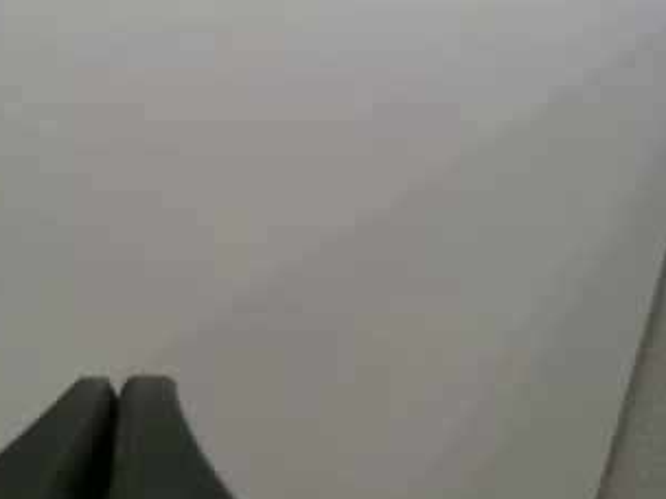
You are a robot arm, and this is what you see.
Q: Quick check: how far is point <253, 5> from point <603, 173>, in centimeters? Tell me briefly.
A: The distance of point <253, 5> from point <603, 173> is about 22.1 cm.
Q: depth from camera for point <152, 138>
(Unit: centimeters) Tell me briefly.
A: Point <152, 138> sits 38.8 cm from the camera.
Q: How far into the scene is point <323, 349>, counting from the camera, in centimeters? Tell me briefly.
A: In this image, the depth of point <323, 349> is roughly 46.8 cm.
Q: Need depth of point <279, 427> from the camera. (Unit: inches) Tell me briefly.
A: From where the picture was taken, point <279, 427> is about 18.9 in away.
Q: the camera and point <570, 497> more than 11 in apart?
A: yes
